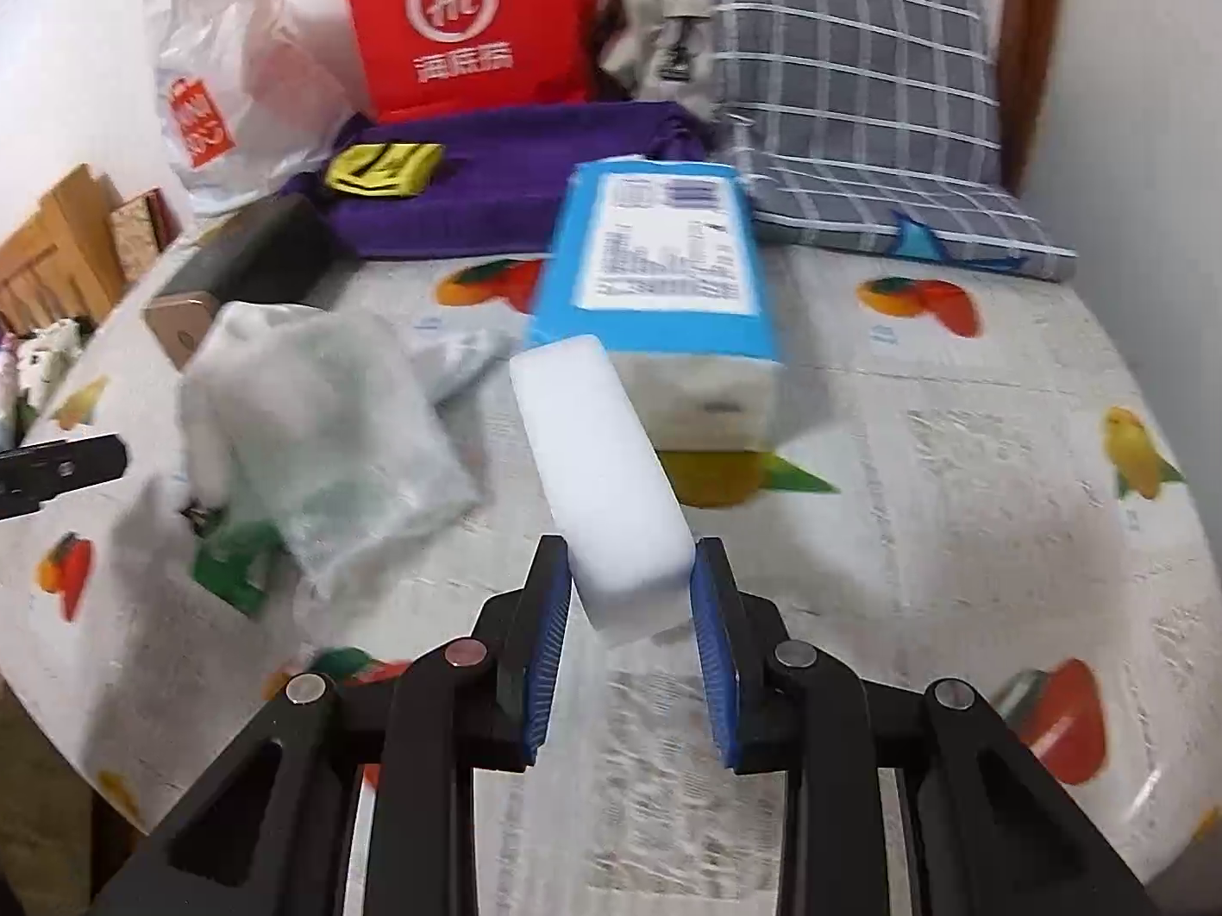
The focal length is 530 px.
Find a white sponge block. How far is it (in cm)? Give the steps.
Pixel: (608, 491)
Edges: (550, 505), (662, 468)
Size in the image = sqrt((662 - 550)**2 + (505 - 468)**2) = 118 px
Actual size ~ 2.8 cm
Depth = focal length * actual size / size in the image = 530 * 2.8 / 118 = 12.6 cm
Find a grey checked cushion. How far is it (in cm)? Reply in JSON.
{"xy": [852, 62], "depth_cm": 33.6}
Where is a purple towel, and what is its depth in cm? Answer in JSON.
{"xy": [492, 198], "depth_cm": 30.0}
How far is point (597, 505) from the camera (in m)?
0.119
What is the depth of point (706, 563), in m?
0.104
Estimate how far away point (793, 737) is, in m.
0.061
